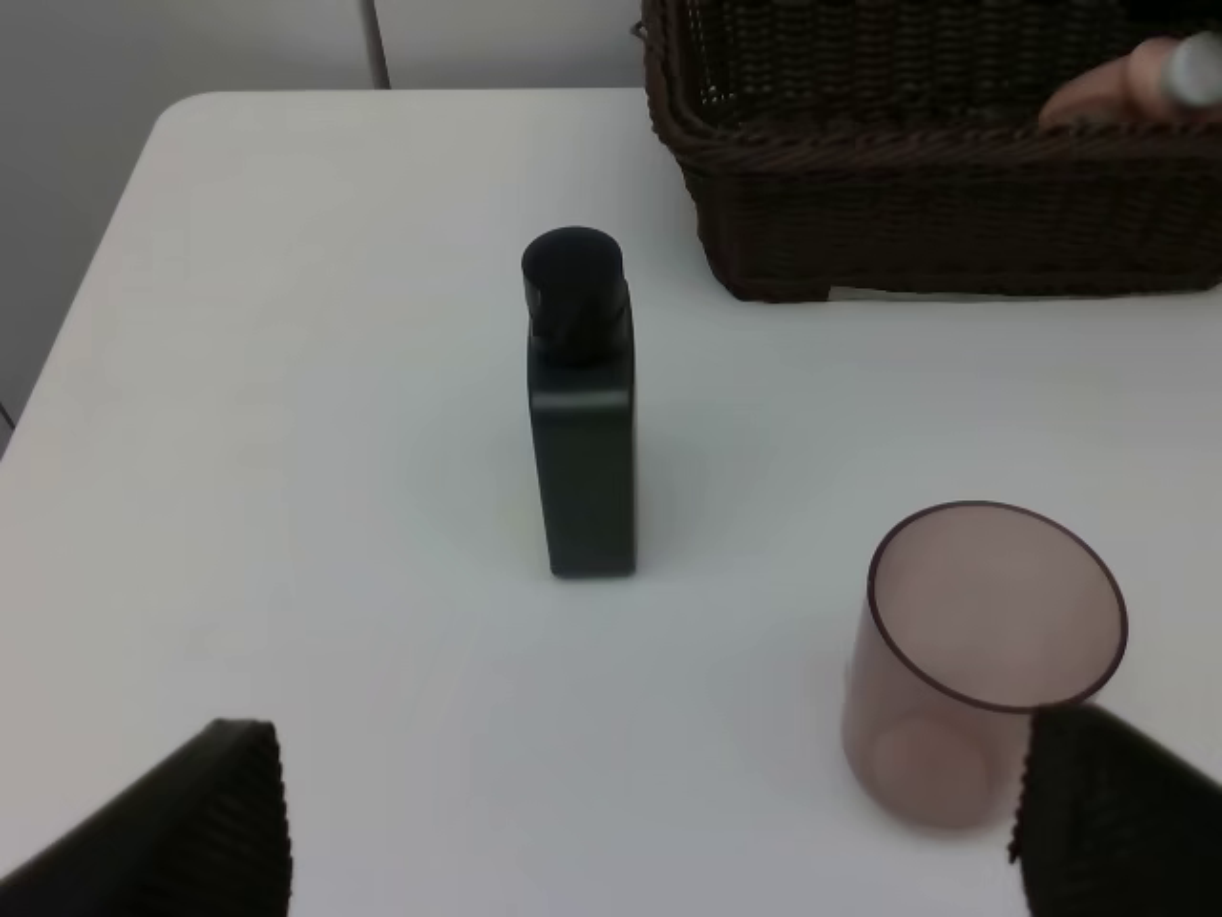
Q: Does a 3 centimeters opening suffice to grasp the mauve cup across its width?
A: nope
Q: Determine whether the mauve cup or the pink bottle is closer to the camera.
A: the mauve cup
